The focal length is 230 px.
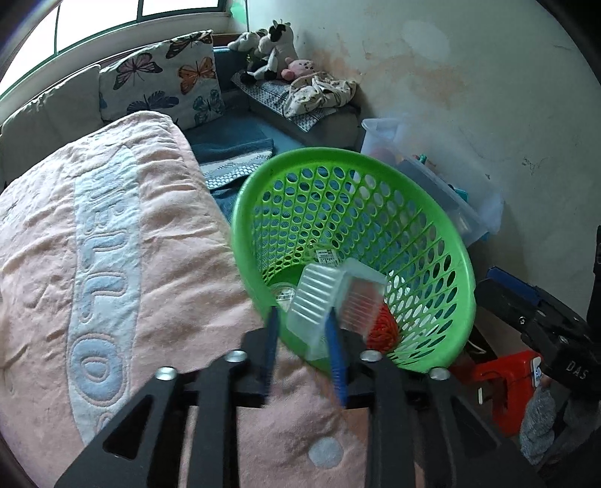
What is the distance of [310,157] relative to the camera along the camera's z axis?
256 millimetres

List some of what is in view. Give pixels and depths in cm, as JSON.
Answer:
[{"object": "green basket", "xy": [432, 233], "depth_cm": 27.5}]

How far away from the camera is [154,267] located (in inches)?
5.93

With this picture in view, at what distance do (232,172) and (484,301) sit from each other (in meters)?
0.708

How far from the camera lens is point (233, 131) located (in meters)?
0.858

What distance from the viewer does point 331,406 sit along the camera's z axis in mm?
121

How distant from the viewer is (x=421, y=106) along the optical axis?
0.605 meters

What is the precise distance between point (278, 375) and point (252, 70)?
50.97 inches

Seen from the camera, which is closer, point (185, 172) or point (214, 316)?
point (214, 316)

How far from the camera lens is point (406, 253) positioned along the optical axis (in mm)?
318

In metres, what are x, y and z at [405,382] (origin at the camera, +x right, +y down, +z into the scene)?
(0.036, 0.044, 0.065)

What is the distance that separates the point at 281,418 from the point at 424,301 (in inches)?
9.49

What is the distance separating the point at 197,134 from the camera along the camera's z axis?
0.819m

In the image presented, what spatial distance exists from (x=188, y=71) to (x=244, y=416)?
1156 millimetres

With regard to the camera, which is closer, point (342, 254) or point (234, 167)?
point (342, 254)

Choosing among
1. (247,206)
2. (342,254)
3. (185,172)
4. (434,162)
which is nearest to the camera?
(247,206)

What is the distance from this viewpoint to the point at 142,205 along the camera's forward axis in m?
0.183

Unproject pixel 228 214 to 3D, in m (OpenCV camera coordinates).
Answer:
(-0.187, -0.108, 0.587)
